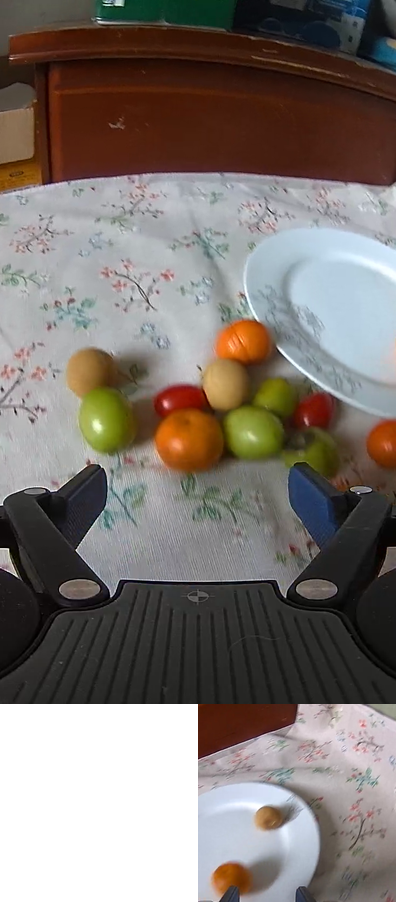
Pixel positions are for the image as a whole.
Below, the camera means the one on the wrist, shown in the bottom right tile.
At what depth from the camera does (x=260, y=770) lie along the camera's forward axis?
349mm

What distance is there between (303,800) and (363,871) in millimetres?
118

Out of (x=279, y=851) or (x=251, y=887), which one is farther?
(x=279, y=851)

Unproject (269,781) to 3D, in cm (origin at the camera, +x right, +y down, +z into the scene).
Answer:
(-3.7, -2.9, 32.1)

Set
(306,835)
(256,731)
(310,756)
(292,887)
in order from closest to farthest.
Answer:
(292,887) < (306,835) < (310,756) < (256,731)

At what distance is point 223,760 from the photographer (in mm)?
391

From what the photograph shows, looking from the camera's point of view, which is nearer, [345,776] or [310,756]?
[345,776]

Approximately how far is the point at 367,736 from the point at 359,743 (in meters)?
0.024

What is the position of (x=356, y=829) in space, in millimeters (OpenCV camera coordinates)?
(63, 27, 252)

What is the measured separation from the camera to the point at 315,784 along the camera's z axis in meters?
0.308

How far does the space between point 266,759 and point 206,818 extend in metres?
0.134

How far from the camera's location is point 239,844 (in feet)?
0.830

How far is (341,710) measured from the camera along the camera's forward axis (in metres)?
0.330

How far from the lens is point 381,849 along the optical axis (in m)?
0.226

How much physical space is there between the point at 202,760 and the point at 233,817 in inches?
6.25

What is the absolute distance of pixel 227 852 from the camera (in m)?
0.247

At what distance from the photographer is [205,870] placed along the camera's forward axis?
0.764 ft
